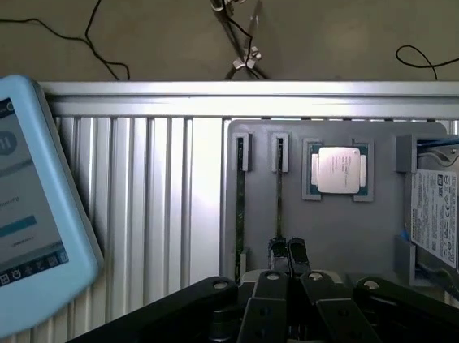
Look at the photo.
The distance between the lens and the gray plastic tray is 11.8 inches.
